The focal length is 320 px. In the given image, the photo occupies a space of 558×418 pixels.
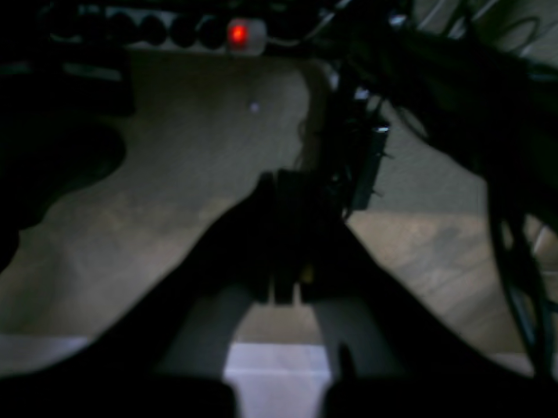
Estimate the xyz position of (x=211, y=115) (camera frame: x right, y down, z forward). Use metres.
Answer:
(-0.117, -0.163, 0.549)

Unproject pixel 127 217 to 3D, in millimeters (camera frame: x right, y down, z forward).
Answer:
(-323, 19, 671)

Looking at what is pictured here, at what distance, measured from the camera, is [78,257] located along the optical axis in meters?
0.727

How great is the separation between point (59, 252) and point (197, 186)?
1.246ft

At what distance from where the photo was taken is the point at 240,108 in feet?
1.783

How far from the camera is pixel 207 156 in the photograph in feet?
1.949

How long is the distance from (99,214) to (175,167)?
8.34 inches

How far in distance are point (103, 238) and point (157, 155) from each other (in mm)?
256

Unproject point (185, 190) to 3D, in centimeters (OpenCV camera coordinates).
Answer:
(-18.8, -3.8, 63.4)

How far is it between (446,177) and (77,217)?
77.7 cm

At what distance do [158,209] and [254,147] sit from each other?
0.245 meters

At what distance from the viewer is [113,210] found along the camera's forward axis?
0.659 m

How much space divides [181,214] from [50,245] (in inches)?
12.60

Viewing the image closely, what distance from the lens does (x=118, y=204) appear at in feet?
2.133

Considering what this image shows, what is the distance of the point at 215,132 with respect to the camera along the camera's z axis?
0.567 meters

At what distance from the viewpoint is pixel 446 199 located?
0.677 m

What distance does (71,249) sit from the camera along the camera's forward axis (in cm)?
71.4

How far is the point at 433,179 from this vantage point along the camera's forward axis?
0.649 m
